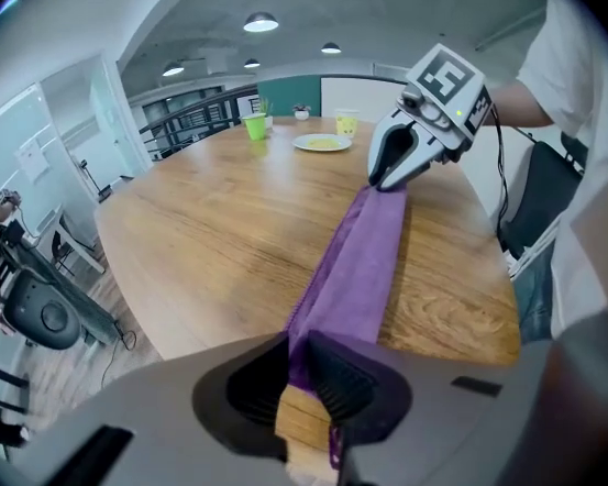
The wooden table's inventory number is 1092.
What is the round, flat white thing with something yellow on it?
a plate
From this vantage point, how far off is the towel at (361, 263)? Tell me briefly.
The depth of the towel at (361, 263) is 6.0 in.
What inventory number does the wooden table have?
1092
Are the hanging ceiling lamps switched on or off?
switched on
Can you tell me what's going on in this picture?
Two grippers hold a strip of purple cloth over a wooden table in an office-like room, with a person standing at the right.
